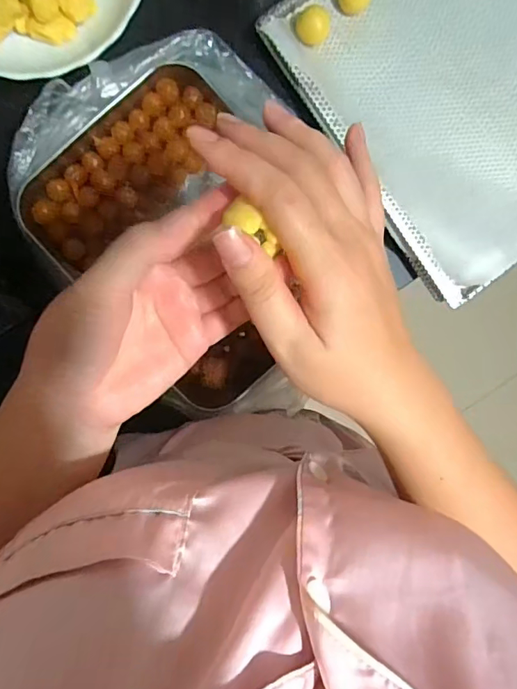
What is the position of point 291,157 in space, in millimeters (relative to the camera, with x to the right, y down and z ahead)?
(15, -84, 223)

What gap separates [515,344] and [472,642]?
1.551m

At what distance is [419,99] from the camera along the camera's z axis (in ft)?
1.531

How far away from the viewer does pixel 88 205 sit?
0.433 m

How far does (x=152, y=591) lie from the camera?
17.6cm

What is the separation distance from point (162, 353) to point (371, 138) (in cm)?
32.2

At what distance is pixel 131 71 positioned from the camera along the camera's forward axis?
1.315ft

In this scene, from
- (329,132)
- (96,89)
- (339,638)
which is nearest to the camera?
(339,638)

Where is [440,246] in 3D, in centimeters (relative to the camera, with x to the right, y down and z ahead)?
(16.8, -9.0, 46.0)

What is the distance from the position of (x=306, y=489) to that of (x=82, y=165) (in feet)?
1.114

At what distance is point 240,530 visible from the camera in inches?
8.39

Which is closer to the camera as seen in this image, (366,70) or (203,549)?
(203,549)

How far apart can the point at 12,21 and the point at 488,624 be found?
0.512 metres

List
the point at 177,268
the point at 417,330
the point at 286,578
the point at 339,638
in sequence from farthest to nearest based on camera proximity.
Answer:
the point at 417,330, the point at 177,268, the point at 286,578, the point at 339,638

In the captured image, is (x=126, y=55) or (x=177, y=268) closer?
(x=177, y=268)

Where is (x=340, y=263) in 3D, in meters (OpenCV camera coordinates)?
(0.035, -0.034, 0.210)

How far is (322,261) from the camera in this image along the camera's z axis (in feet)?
0.685

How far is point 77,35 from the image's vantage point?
427mm

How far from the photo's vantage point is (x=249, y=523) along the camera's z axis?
0.714ft

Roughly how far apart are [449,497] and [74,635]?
18.8 cm

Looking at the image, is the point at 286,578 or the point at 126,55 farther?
the point at 126,55

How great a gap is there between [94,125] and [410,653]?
42.5 centimetres

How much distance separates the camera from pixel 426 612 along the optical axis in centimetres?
18.3
